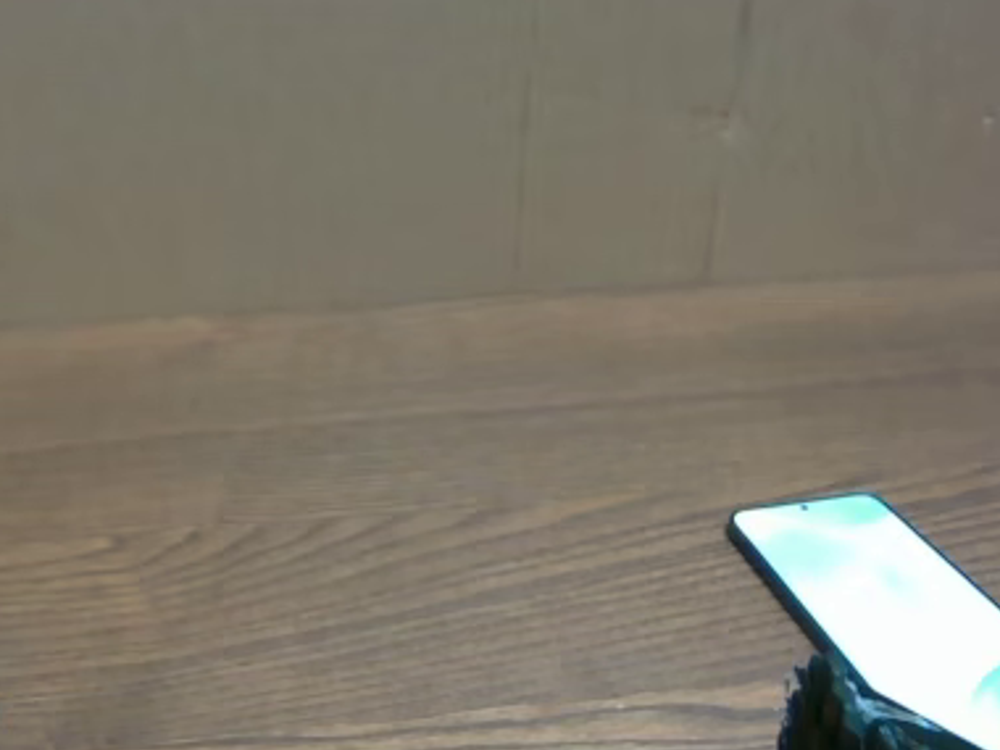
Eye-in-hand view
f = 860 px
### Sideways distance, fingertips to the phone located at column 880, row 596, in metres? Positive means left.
-0.194

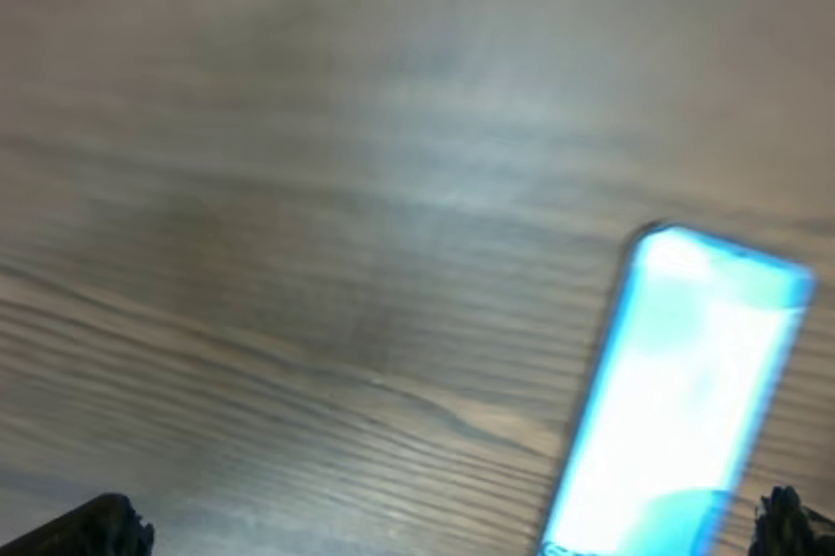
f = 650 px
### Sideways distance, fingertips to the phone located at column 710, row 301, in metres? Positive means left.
-0.103

